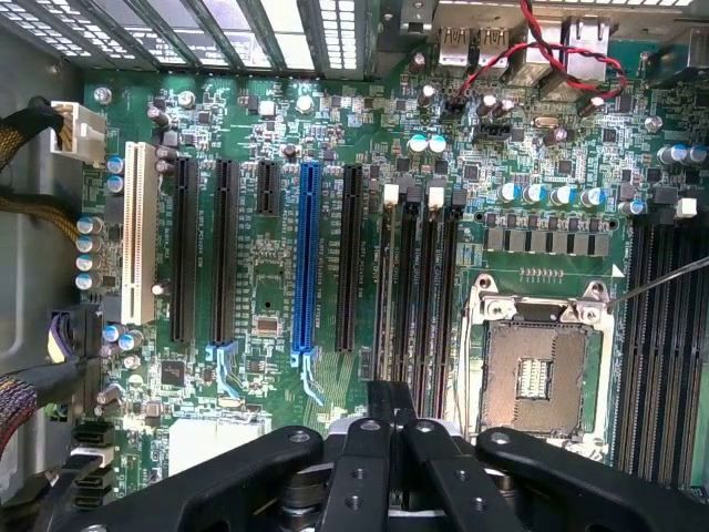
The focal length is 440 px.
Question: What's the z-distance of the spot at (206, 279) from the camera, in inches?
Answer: roughly 8.6 in

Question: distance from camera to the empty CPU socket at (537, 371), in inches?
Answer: roughly 8.6 in

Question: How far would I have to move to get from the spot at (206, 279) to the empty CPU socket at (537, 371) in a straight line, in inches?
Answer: roughly 6.8 in

